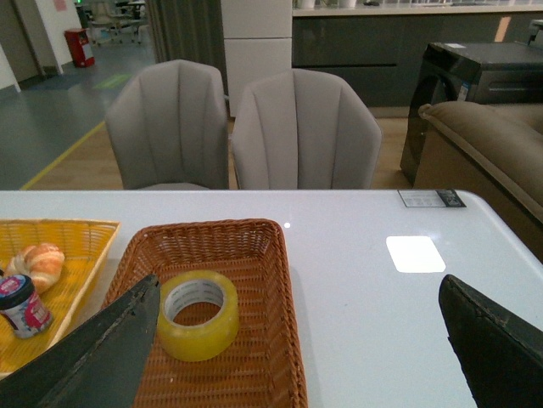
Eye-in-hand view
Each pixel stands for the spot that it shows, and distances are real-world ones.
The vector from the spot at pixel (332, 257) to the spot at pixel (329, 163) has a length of 54.2cm.
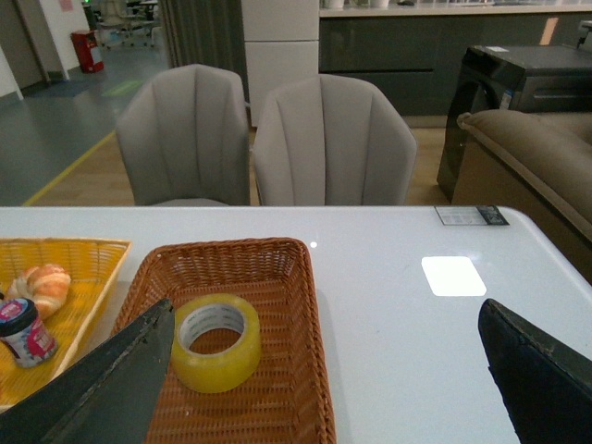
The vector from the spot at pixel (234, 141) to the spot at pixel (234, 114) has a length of 8.2cm.
